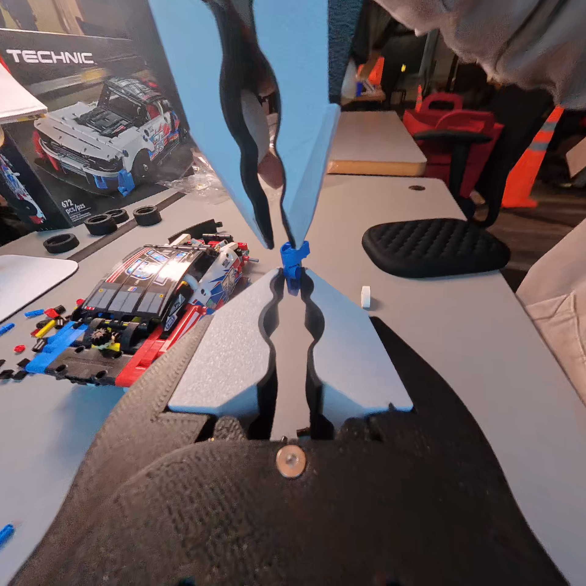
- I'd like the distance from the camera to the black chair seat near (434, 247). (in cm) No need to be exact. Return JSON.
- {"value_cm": 33}
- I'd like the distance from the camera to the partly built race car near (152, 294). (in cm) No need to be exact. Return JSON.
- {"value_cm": 20}
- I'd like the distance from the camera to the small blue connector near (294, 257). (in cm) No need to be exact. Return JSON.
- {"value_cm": 14}
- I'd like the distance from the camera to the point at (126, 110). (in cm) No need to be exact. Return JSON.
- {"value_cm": 48}
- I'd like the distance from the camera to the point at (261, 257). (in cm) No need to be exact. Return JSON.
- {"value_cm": 36}
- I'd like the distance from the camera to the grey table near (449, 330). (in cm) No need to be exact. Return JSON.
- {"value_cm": 25}
